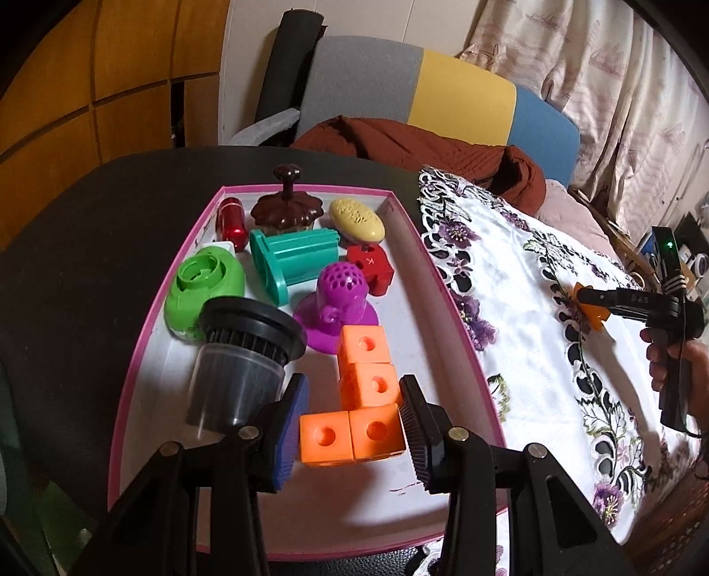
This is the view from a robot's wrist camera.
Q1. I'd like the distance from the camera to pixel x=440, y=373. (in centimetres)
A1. 17.1 cm

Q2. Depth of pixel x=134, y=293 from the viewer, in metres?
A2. 0.174 m

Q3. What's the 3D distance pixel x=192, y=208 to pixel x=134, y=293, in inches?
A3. 5.4 in

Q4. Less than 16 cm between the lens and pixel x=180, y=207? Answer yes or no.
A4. no

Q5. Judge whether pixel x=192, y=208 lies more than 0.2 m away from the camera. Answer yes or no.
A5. yes

